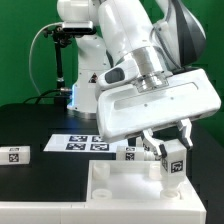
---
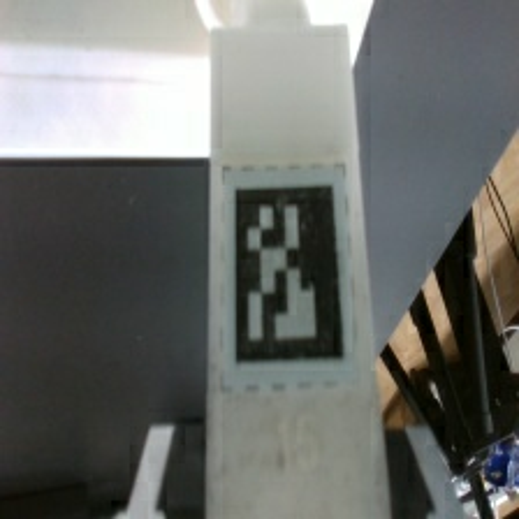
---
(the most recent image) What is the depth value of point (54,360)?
The depth is 10.0 inches.
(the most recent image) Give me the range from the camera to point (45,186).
7.0 inches, roughly.
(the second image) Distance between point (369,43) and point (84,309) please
Approximately 7.5 inches.
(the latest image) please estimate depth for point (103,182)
7.3 inches, roughly.
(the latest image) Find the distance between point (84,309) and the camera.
9.2 inches from the camera.
